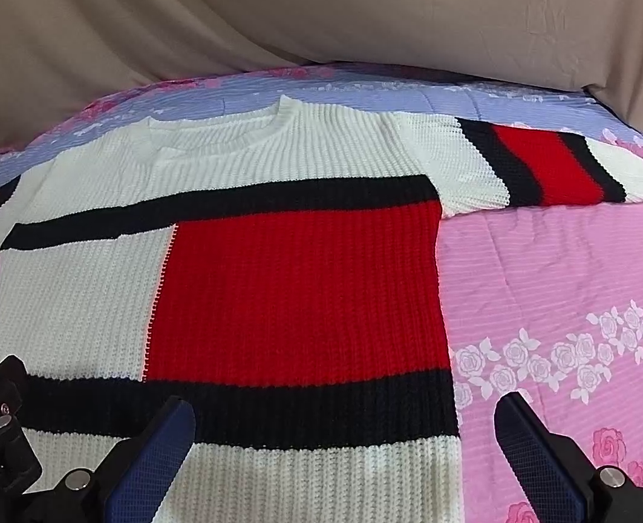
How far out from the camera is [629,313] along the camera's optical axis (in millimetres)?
265

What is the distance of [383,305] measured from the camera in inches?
10.47

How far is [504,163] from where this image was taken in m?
0.379

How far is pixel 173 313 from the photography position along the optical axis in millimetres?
266

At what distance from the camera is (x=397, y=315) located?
0.260 metres

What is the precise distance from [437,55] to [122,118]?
1.621 feet

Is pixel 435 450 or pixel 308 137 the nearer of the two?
pixel 435 450

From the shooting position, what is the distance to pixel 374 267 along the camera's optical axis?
11.34 inches

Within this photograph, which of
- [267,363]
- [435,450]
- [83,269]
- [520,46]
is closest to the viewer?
[435,450]

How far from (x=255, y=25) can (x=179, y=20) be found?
0.123 meters

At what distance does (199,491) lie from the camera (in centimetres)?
18.5

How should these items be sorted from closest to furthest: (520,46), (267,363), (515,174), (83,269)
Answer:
(267,363) < (83,269) < (515,174) < (520,46)

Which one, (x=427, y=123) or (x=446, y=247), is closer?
(x=446, y=247)

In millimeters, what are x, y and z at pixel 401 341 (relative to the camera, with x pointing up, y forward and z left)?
(-54, 247, -55)

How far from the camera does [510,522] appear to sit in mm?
169

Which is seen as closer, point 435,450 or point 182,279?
point 435,450

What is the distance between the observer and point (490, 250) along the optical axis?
31.6 cm

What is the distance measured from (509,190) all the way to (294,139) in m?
0.240

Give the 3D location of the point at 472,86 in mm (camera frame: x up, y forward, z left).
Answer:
(298, 538, -245)

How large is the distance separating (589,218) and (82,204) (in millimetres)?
577

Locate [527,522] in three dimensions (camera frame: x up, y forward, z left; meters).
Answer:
(-0.164, 0.167, -0.130)

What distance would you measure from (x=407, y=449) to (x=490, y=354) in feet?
0.328

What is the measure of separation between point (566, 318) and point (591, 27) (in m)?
0.505
